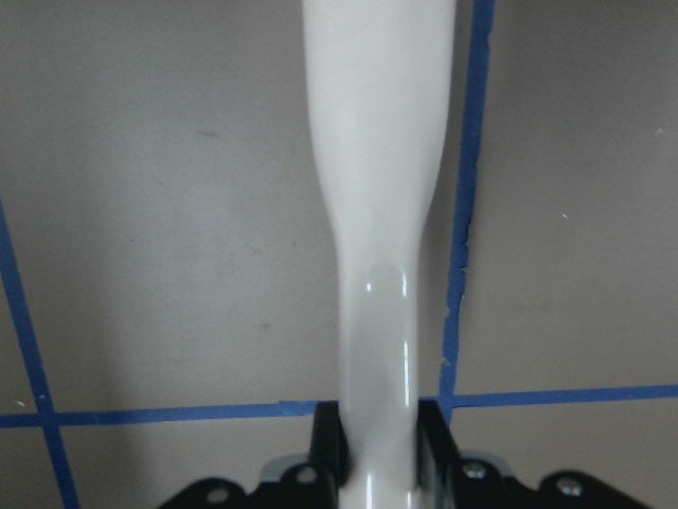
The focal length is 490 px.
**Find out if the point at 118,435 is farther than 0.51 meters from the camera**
No.

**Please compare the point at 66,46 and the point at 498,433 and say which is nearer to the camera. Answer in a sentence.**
In this photo, of the point at 66,46 and the point at 498,433, the one closer to the camera is the point at 66,46.

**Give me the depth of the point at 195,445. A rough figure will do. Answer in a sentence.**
Looking through the camera, the point at 195,445 is about 0.30 meters away.

